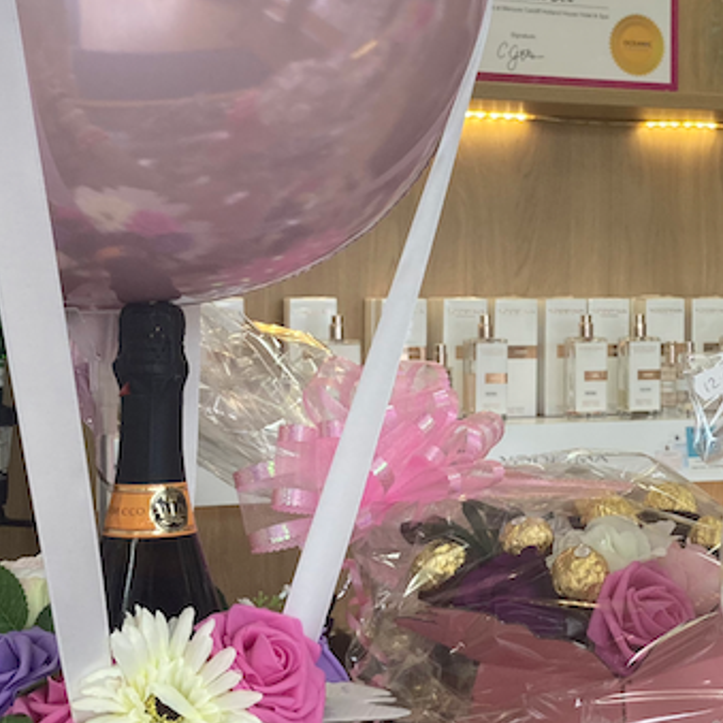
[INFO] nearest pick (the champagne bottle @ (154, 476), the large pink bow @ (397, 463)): the champagne bottle
